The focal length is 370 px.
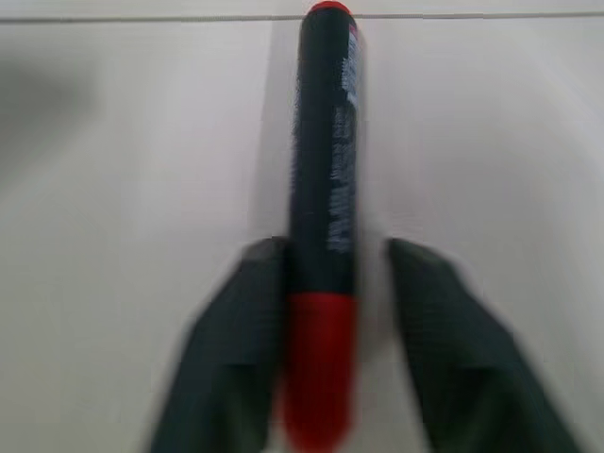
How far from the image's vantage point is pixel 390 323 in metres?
0.10

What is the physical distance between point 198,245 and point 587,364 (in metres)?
0.10

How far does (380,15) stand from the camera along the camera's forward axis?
0.442 ft

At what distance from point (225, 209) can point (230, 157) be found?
18 mm

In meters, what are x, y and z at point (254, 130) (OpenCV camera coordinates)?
(-0.013, -0.030, 0.117)

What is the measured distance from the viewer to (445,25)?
5.26 inches

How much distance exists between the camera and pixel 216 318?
0.07 meters

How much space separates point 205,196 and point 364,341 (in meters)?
0.06

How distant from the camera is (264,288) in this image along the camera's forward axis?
0.248 ft

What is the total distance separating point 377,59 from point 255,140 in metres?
0.05

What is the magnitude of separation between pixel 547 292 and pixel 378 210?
47mm

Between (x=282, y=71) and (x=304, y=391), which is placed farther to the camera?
(x=282, y=71)

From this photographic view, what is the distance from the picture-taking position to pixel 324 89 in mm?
100

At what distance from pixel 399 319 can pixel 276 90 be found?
8.3 centimetres

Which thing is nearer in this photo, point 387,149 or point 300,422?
point 300,422

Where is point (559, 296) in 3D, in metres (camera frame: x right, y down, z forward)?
(0.066, 0.018, 0.094)

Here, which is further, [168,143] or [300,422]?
[168,143]

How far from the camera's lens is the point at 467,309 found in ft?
0.22

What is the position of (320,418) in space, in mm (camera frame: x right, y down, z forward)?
(5, 40, 77)

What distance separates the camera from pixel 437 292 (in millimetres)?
71

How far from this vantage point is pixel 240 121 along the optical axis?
0.12 m
